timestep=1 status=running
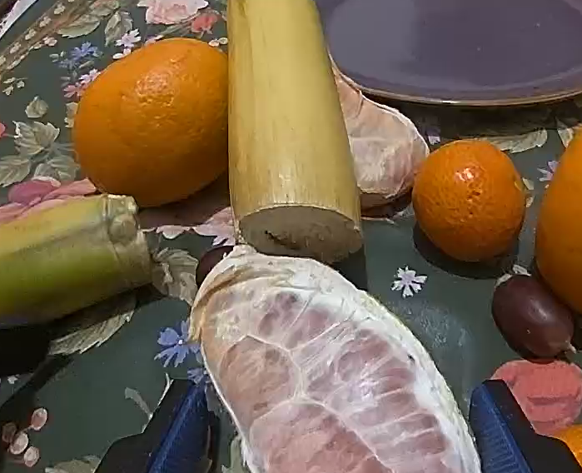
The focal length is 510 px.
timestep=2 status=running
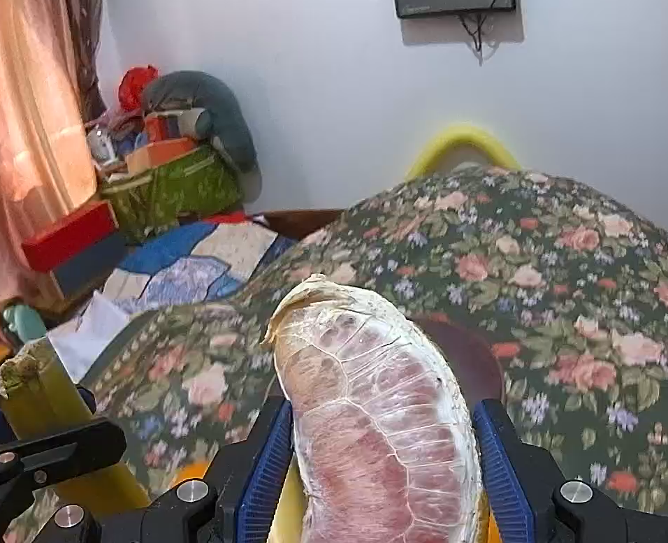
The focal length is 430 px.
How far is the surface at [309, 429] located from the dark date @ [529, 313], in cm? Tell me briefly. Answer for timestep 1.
Around 7.0 centimetres, point to point.
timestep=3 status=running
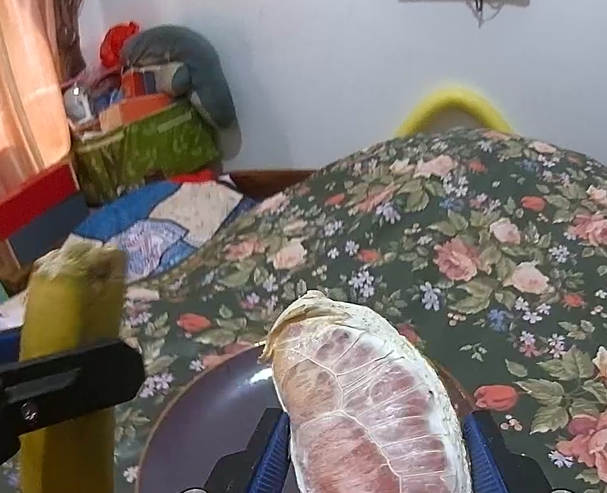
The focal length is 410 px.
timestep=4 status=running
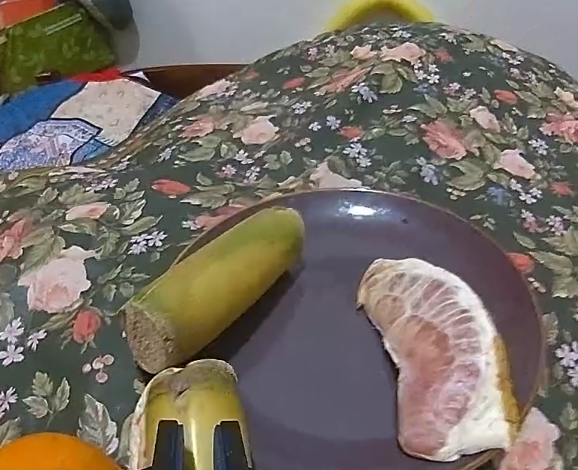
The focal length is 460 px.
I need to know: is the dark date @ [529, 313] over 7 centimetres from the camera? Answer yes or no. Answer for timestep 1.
Yes.
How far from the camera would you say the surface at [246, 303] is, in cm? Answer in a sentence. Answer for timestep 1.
It's 12.6 centimetres away.
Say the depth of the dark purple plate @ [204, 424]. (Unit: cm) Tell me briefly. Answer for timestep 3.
Looks like 23.5 centimetres.
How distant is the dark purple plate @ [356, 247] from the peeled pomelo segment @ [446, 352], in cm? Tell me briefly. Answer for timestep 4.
~9.9 centimetres
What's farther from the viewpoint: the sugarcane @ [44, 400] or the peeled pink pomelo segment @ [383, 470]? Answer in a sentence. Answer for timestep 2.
That would be the sugarcane.
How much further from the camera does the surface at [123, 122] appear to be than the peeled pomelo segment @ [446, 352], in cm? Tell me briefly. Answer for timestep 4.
69.6 centimetres.
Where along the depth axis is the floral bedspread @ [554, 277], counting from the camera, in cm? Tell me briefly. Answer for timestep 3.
About 32.3 centimetres from the camera.
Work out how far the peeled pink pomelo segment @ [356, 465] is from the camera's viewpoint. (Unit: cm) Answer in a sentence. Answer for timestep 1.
It's about 9.8 centimetres away.
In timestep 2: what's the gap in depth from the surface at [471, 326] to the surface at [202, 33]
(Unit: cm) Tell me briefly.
Roughly 122.5 centimetres farther from the camera.
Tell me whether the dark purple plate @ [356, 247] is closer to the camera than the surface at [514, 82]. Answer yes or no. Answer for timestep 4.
Yes.
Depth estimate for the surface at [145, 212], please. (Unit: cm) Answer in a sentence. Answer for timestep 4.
The camera is 31.0 centimetres from the surface at [145, 212].
